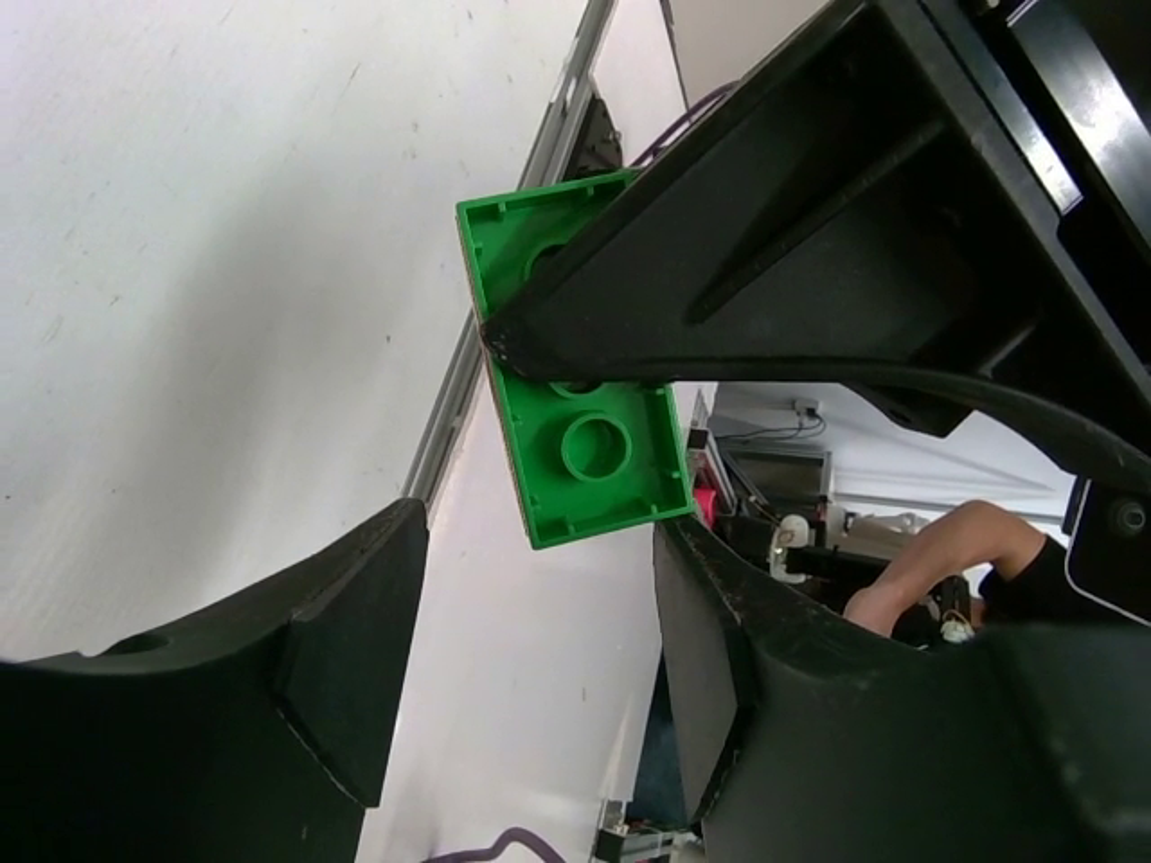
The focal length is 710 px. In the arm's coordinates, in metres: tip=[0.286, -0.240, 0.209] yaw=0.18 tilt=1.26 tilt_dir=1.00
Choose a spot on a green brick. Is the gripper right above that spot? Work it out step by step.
Green brick: at (594, 448)
Spot straight below the gripper: (16, 457)
Gap right in the picture ≈ -0.010 m (as if seen from straight overhead; perspective puts the point's pixel right of the landing spot)
Gap up in the picture ≈ 0.017 m
Picture right, in the arm's axes = (cos(yaw), sin(yaw)) = (cos(0.18), sin(0.18)) = (0.984, 0.179)
Picture up, in the arm's axes = (-sin(yaw), cos(yaw)) = (-0.179, 0.984)
Move = gap right · picture right + gap up · picture up = -0.010 · (0.984, 0.179) + 0.017 · (-0.179, 0.984) = (-0.013, 0.015) m
New position = tip + move = (0.286, -0.240) + (-0.013, 0.015) = (0.273, -0.225) m
Distance to move = √((-0.013)² + 0.015²) = 0.01985 m
Lined up (within 0.02 m)? 0.01985 < 0.02, so yes
